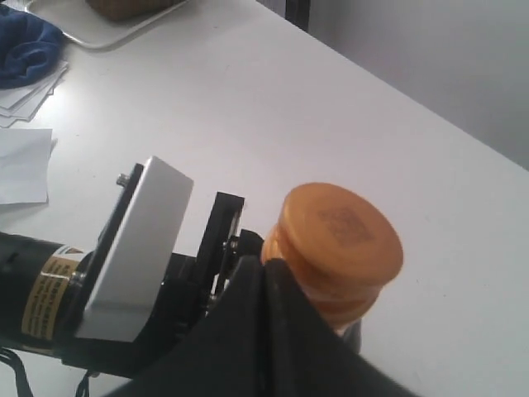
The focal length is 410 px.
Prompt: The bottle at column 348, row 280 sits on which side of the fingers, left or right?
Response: right

